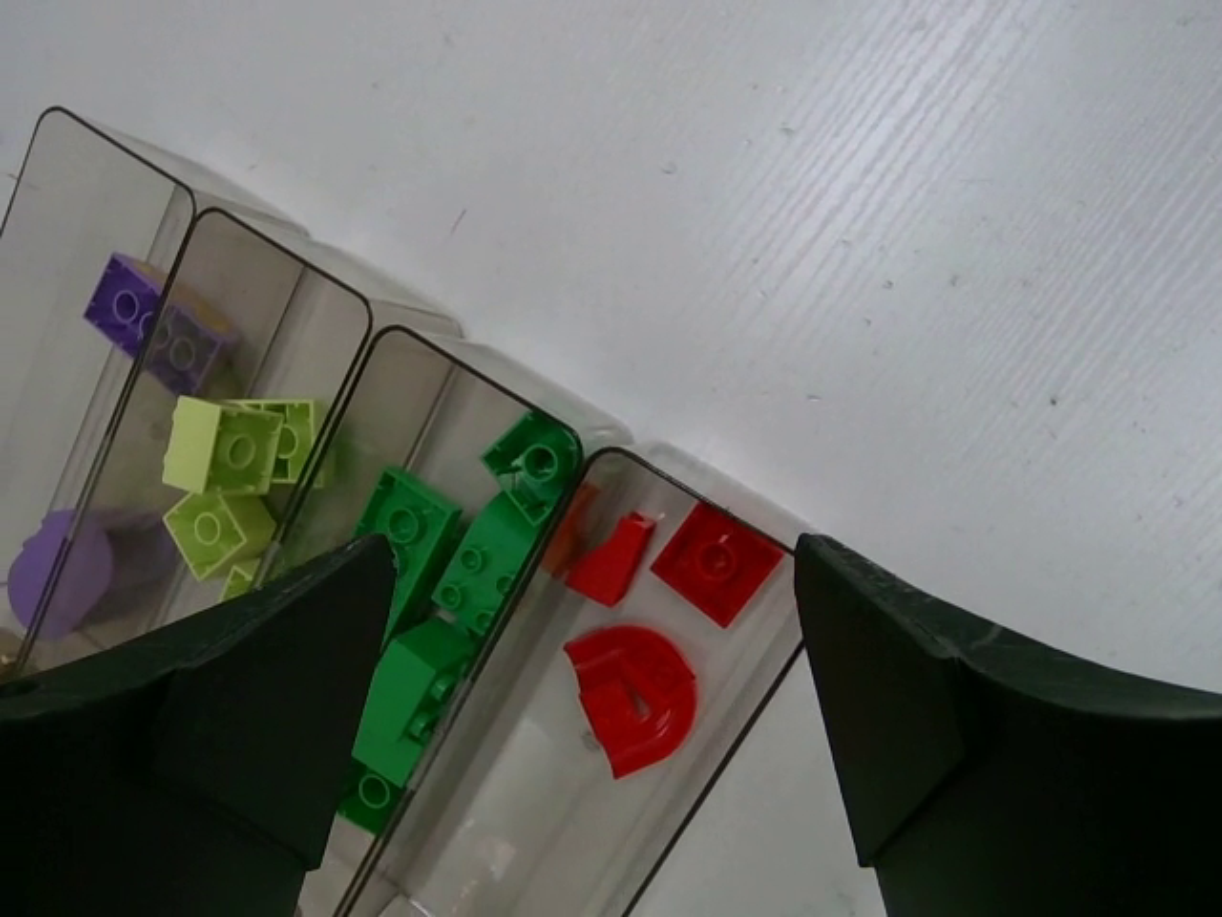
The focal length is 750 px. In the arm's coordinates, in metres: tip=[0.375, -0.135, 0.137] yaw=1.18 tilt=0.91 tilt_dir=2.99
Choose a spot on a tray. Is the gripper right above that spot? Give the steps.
Tray: pixel (77, 211)
Going straight down, the gripper lands at: (689, 512)
Error right in the picture: about -0.273 m
Error up in the picture: about 0.129 m
Picture right, in the arm's axes = (cos(yaw), sin(yaw)) = (cos(1.18), sin(1.18)) = (0.381, 0.925)
Picture up, in the arm's axes = (-sin(yaw), cos(yaw)) = (-0.925, 0.381)
Move = error right * picture right + error up * picture up = -0.273 * (0.381, 0.925) + 0.129 * (-0.925, 0.381) = (-0.223, -0.203) m
New position = tip + move = (0.375, -0.135) + (-0.223, -0.203) = (0.152, -0.338) m
Distance to move = sqrt((-0.223)^2 + (-0.203)^2) = 0.302 m
Lined up (within 0.02 m)? 0.302 >= 0.02, so no
